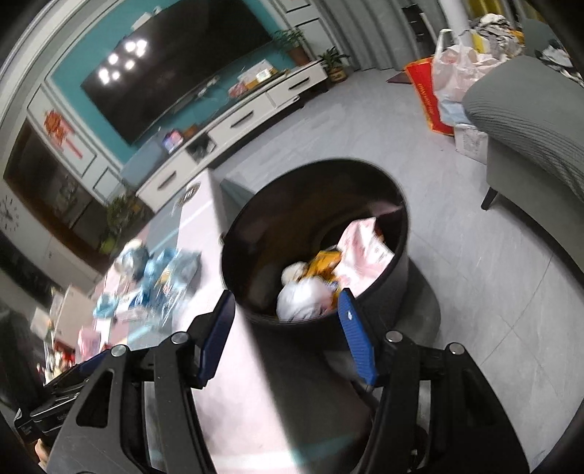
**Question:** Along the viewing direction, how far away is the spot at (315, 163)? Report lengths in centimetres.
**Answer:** 29.4 cm

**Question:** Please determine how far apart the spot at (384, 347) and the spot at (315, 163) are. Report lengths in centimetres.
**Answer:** 26.5 cm

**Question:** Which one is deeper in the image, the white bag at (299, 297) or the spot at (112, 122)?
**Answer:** the spot at (112, 122)

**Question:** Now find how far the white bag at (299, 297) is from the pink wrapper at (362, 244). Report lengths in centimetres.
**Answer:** 11.1 cm

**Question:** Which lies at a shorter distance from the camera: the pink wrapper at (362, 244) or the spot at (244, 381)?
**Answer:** the spot at (244, 381)

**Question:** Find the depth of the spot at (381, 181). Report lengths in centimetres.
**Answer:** 23.5 cm

